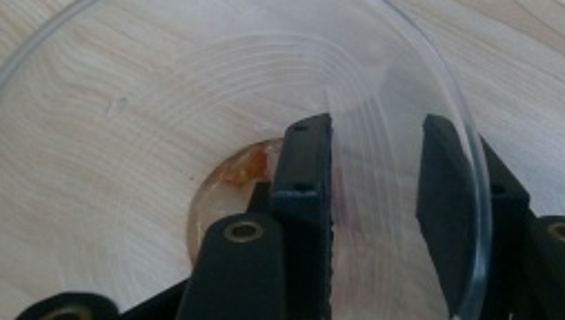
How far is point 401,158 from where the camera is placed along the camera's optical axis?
15.0 cm

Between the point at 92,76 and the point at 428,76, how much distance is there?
4.47 inches

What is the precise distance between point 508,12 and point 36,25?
165mm

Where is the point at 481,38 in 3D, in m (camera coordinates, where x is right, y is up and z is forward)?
(0.068, 0.041, 0.157)

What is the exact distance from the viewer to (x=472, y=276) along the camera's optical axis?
0.078 meters

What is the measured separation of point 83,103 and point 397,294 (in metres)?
0.119

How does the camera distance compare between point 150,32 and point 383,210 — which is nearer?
point 383,210

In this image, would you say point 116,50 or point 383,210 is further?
point 116,50

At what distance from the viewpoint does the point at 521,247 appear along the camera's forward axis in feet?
0.247

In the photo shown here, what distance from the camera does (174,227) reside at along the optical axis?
0.157 meters

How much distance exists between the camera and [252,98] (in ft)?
0.530

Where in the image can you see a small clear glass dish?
(134, 92)

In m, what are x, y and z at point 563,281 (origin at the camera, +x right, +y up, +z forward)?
(0.037, -0.016, 0.060)

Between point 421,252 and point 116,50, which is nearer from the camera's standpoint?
point 421,252

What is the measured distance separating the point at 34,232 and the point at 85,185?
0.021 metres

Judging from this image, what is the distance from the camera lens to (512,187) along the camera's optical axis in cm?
7.8

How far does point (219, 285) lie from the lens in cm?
6.4

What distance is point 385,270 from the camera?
147mm
